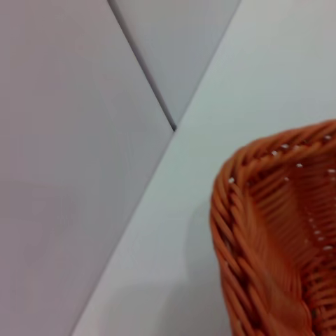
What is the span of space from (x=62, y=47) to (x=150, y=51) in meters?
0.075

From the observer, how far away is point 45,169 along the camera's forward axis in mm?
218

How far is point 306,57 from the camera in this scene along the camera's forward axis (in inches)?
12.73

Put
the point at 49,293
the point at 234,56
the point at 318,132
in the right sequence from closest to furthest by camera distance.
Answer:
the point at 318,132 < the point at 49,293 < the point at 234,56

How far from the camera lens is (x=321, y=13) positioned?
0.339m

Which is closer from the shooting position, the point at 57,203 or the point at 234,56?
the point at 57,203

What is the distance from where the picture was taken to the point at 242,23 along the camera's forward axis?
358 mm

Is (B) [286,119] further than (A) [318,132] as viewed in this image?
Yes

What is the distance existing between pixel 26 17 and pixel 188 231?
16.3 centimetres

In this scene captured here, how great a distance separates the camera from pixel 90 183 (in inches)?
9.91

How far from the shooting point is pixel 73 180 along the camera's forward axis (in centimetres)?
23.8

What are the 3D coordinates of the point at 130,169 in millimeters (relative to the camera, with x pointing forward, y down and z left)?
(285, 1, 25)

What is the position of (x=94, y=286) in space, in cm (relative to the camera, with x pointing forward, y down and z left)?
(28.5, 7.9, 4.8)

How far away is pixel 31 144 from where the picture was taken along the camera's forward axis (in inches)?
8.06

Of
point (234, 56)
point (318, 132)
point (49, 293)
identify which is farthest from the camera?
point (234, 56)

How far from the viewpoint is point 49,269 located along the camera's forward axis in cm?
24.1

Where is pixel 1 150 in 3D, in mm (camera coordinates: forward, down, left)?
(191, -8, 73)

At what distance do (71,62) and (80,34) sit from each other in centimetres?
1.5

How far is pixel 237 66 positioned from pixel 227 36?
0.035 m

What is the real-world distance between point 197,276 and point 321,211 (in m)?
0.088

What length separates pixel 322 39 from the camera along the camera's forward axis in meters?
0.326

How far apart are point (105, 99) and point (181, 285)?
124mm

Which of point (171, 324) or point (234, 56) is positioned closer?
point (171, 324)
